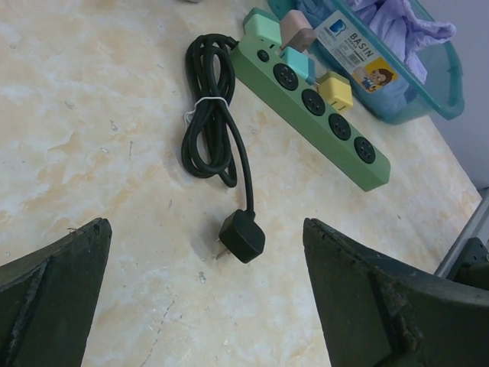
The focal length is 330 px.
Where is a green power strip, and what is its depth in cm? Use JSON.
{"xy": [268, 76], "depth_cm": 36.6}
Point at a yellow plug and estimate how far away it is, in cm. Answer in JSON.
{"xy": [334, 88], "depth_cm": 43.3}
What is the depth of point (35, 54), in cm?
26.8
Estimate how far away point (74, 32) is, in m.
0.295
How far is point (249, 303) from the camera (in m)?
0.280
